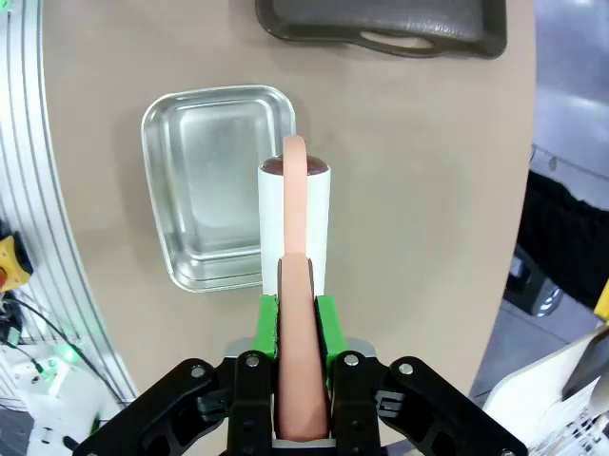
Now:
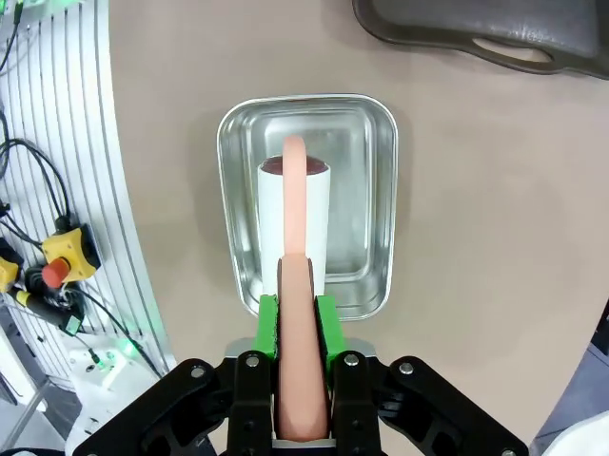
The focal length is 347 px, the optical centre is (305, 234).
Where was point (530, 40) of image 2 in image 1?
[414, 30]
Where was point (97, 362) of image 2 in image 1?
[41, 372]
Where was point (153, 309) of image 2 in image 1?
[87, 310]
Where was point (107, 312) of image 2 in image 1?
[44, 319]
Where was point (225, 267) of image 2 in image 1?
[155, 252]
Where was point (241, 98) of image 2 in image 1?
[159, 93]
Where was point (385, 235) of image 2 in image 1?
hidden
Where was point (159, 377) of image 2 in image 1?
[103, 379]
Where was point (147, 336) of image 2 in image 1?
[85, 339]
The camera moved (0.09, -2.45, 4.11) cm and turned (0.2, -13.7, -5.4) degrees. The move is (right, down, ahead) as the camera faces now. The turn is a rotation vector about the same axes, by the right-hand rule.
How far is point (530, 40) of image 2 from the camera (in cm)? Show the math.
Match in image 1: (414, 30)
Lens distortion: too large to triangulate
Depth ≈ 23.3 cm
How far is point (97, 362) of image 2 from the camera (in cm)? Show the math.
Match in image 1: (41, 372)
Lens distortion: too large to triangulate
Depth ≈ 54.3 cm
